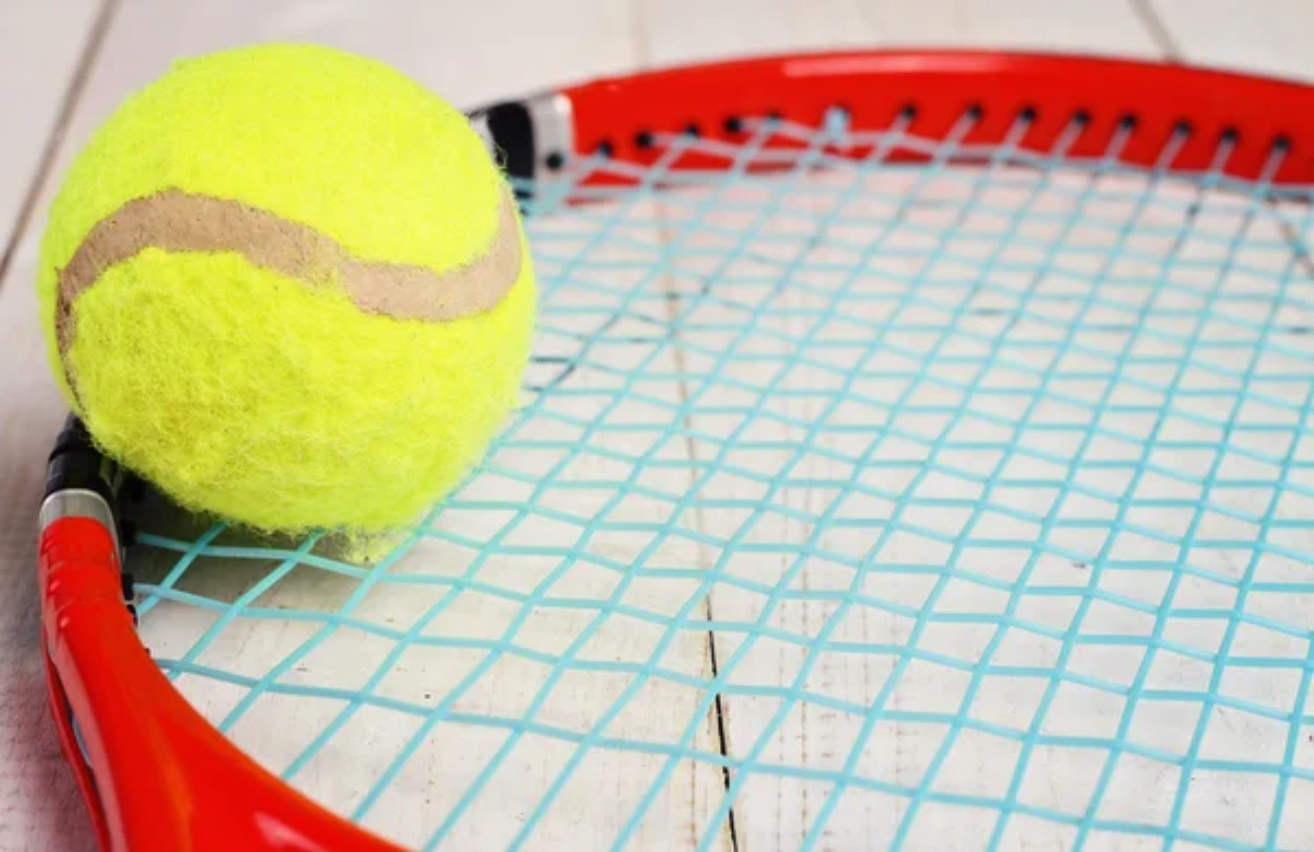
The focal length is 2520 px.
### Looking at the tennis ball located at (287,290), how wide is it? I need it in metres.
0.067 m.

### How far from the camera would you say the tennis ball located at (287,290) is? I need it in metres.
0.327 m.

